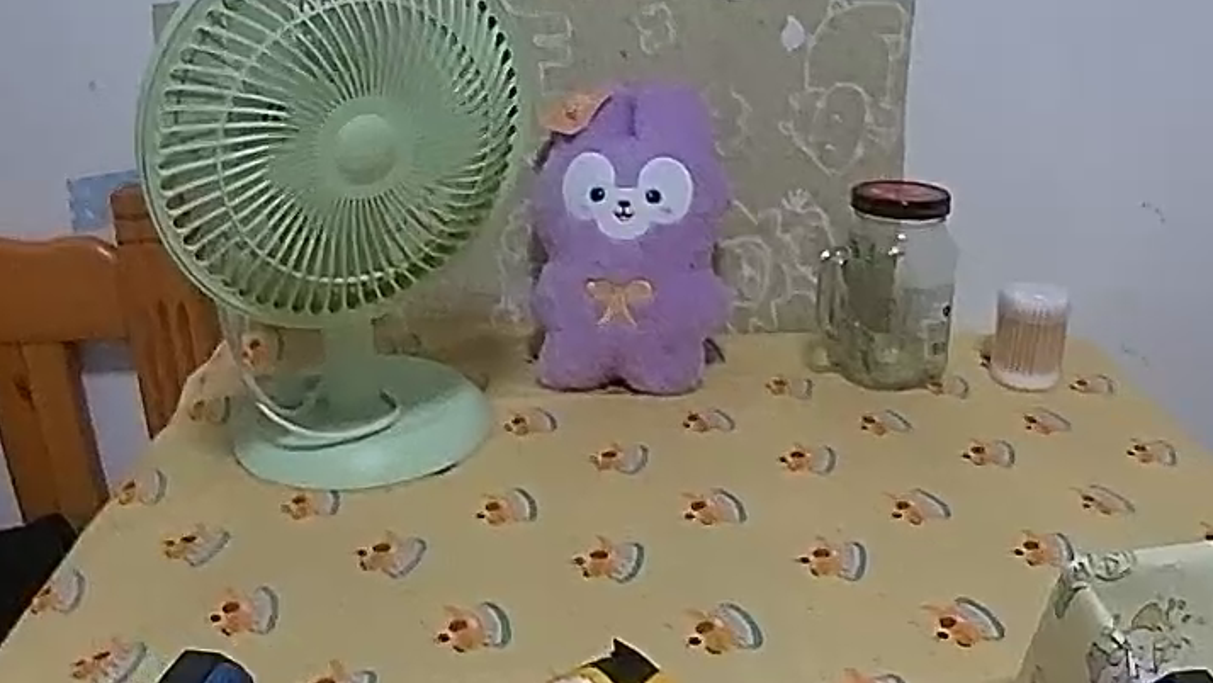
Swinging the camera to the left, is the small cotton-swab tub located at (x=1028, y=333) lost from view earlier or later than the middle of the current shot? Earlier.
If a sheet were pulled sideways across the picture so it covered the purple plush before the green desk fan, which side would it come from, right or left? Right.
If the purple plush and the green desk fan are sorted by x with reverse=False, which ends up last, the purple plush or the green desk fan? The purple plush.
